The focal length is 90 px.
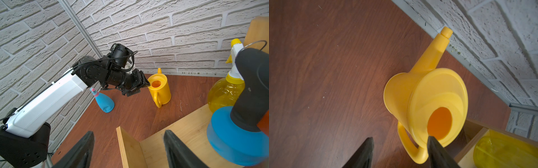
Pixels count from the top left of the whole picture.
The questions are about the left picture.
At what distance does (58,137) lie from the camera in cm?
65.7

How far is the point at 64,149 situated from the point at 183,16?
901 millimetres

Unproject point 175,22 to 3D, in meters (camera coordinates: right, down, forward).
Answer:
(0.201, -0.249, 0.417)

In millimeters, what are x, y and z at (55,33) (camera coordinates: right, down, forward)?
(-471, -291, 597)

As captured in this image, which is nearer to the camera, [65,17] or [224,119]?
[224,119]

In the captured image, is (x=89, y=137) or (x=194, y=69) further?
(x=194, y=69)

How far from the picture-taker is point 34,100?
22.1 cm

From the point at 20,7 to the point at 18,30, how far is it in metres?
0.11

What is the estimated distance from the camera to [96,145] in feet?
1.63

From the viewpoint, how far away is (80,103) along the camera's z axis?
0.76 m

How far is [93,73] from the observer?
252 millimetres

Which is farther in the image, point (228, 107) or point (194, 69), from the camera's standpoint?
point (194, 69)

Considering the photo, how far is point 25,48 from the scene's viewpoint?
50.0cm

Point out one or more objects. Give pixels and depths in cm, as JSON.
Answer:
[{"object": "close blue sprayer", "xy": [233, 139], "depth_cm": 18.0}]

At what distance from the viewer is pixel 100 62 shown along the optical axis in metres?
0.26

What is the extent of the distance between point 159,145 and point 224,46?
45.7 cm

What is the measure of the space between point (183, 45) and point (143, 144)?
1.503ft

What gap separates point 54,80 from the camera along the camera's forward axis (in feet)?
2.01
